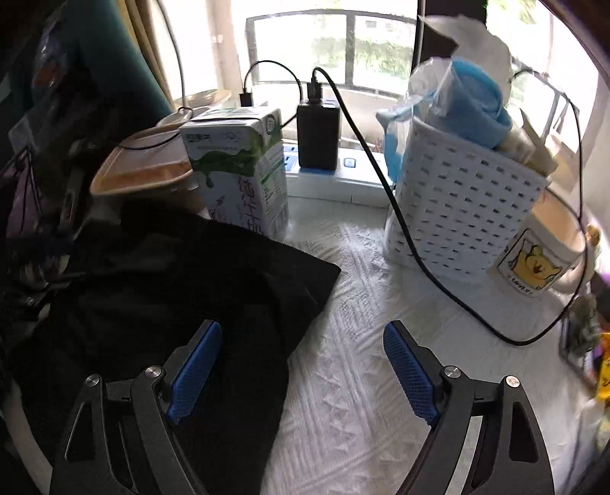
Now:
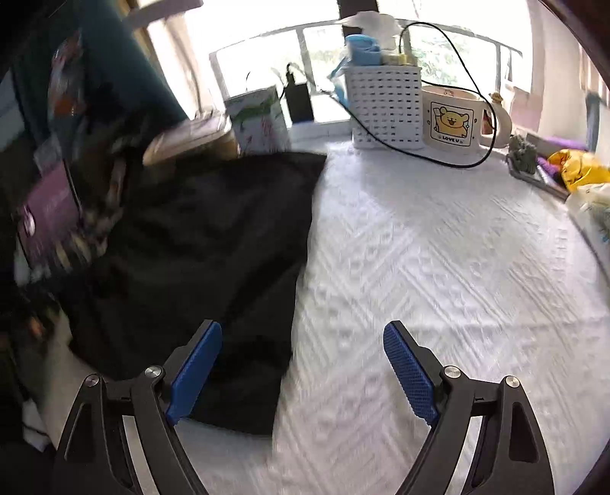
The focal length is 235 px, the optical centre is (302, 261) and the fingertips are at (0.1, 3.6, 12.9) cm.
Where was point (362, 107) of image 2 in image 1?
[423, 210]
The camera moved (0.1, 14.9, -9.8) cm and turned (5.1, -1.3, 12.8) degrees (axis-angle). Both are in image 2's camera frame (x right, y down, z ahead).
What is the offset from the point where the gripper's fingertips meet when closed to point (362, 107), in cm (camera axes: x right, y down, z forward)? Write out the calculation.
In image 1: (423, 210)
Lens distortion: too large to triangulate
Depth by eye ≈ 23.5 cm
Right of the camera ≈ 7.3 cm
Down from the camera ≈ -18.7 cm
Offset = (right, down, depth) - fingertips = (7.3, -18.7, 23.5) - (0.1, 3.6, 12.9) = (7.2, -22.3, 10.6) cm
Is that point where the fingertips would close? no
